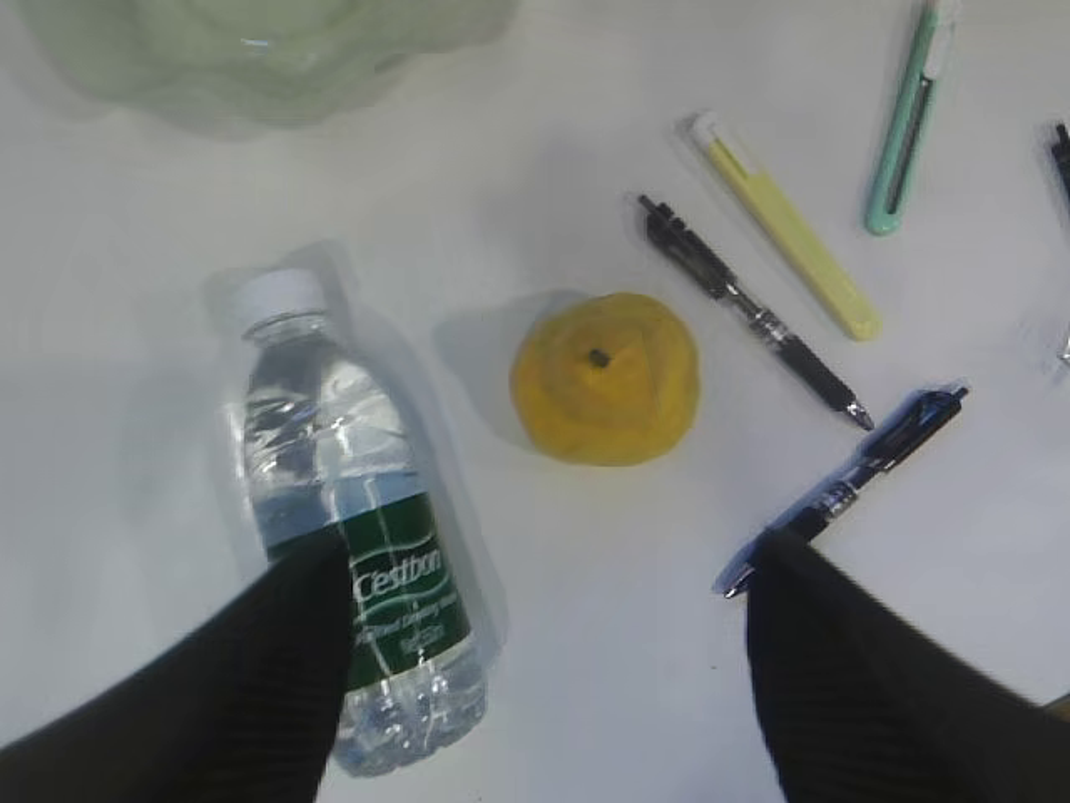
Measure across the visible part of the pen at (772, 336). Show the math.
Physical span ≈ 13.6 cm
Opposite edges: (644, 207), (860, 426)
Span in the image = √((860 − 644)² + (426 − 207)²) = 308 px
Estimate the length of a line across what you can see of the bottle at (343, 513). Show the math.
Physical span ≈ 17.5 cm
Opposite edges: (263, 275), (425, 755)
Span in the image = √((425 − 263)² + (755 − 275)²) = 507 px
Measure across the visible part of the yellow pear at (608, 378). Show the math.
Physical span ≈ 7.0 cm
Opposite edges: (512, 378), (698, 378)
Span in the image = 698 − 512 = 186 px
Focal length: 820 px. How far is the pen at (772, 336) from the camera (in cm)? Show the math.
Depth = focal length × physical span / span in the image = 820 × 13.6 / 308 = 36.2 cm
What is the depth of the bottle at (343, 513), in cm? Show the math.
Depth = focal length × physical span / span in the image = 820 × 17.5 / 507 = 28.3 cm
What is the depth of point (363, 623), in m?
0.270
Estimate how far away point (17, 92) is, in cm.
33.5
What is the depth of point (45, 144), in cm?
33.3
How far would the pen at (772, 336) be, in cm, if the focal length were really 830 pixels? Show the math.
Depth = focal length × physical span / span in the image = 830 × 13.6 / 308 = 36.6 cm
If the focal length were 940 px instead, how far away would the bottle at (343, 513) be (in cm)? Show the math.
Depth = focal length × physical span / span in the image = 940 × 17.5 / 507 = 32.4 cm
